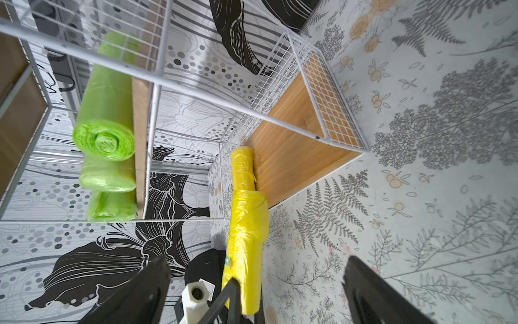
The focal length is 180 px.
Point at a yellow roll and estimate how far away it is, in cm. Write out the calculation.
Position in the image: (251, 215)
Opposite edges: (227, 250), (262, 254)
Size in pixels = sqrt((262 - 227)^2 + (254 - 250)^2) = 35 px
Actual size ≈ 4.6 cm
Depth = focal length * actual size / size in pixels = 180 * 4.6 / 35 = 23.7 cm
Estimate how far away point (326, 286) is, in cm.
26.5
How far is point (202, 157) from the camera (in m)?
0.78
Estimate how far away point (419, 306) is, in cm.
17.8
